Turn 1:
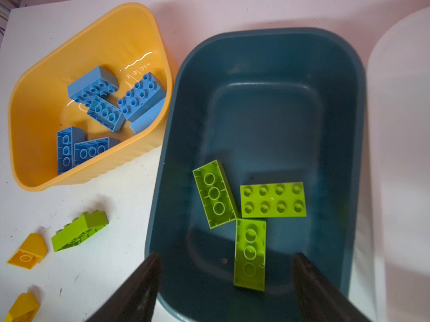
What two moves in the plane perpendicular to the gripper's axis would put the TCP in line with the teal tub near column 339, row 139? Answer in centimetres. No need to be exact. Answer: 10 centimetres right / 3 centimetres up
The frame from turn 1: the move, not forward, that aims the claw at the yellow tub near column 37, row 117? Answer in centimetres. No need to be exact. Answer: 28 centimetres left / 2 centimetres up
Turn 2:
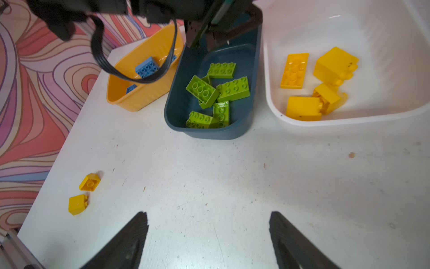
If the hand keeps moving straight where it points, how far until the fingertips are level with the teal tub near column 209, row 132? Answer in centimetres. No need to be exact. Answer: 15 centimetres
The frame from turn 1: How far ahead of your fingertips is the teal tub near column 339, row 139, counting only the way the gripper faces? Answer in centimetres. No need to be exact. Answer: 9 centimetres
